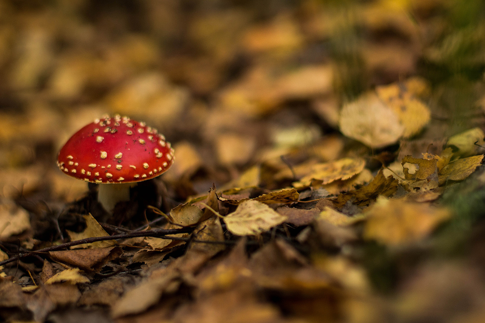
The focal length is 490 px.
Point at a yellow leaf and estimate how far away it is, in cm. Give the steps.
Pixel: (401, 221)
Opposite edges: (365, 224), (450, 215)
Size in the image = √((450 − 365)² + (224 − 215)²) = 85 px
Actual size ≈ 3.9 cm
Distance = focal length × actual size ÷ size in the image = 490 × 3.9 ÷ 85 = 22.5 cm
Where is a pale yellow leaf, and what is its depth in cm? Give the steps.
Pixel: (370, 122)
Opposite edges: (341, 110), (402, 134)
Size in the image = √((402 − 341)² + (134 − 110)²) = 66 px
Actual size ≈ 4.7 cm
Distance = focal length × actual size ÷ size in the image = 490 × 4.7 ÷ 66 = 34.9 cm
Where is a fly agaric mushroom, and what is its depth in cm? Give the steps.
Pixel: (115, 156)
Opposite edges: (57, 162), (172, 151)
Size in the image = √((172 − 57)² + (162 − 151)²) = 116 px
Actual size ≈ 8.0 cm
Distance = focal length × actual size ÷ size in the image = 490 × 8.0 ÷ 116 = 33.8 cm
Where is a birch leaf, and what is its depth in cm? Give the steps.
Pixel: (252, 218)
Opposite edges: (224, 221), (285, 216)
Size in the image = √((285 − 224)² + (221 − 216)²) = 61 px
Actual size ≈ 3.4 cm
Distance = focal length × actual size ÷ size in the image = 490 × 3.4 ÷ 61 = 27.3 cm
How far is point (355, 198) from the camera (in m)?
0.302
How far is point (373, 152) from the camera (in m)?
0.359
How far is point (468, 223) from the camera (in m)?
0.226
